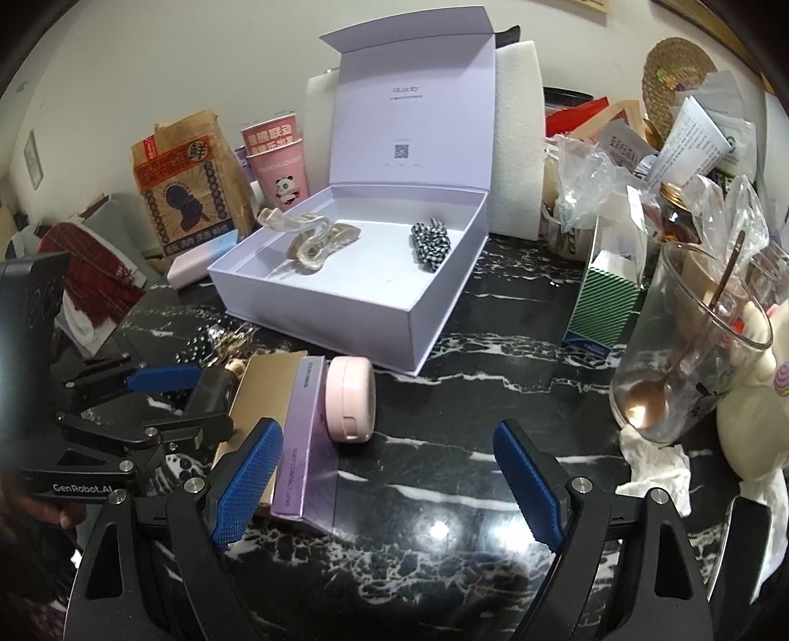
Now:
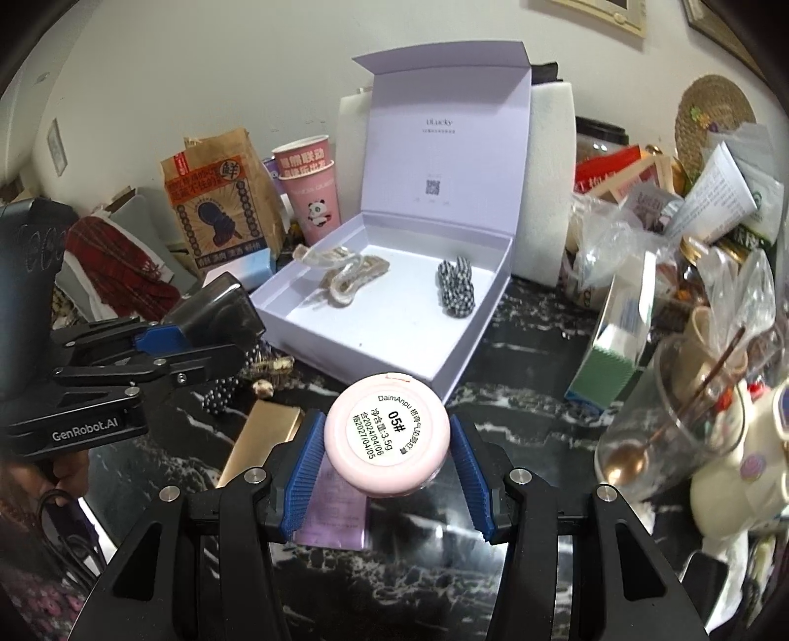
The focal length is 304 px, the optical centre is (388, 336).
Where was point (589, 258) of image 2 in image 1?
[568, 199]
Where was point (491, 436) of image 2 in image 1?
[488, 386]
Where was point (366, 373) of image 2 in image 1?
[337, 325]
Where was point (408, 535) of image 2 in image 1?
[398, 511]
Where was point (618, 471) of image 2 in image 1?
[641, 409]
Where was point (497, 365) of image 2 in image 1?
[483, 314]
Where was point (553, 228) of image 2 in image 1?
[528, 180]
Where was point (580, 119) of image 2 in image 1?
[547, 88]
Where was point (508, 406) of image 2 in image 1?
[502, 353]
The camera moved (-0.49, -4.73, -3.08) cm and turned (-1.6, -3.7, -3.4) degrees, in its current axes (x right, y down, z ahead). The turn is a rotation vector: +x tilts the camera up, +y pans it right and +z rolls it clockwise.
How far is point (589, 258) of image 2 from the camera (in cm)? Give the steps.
Same point in image 1: (568, 199)
Lens distortion: too large to triangulate
Depth: about 24.1 cm
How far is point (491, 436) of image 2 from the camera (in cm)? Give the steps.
Same point in image 1: (488, 386)
Lens distortion: too large to triangulate
Depth: about 22.5 cm
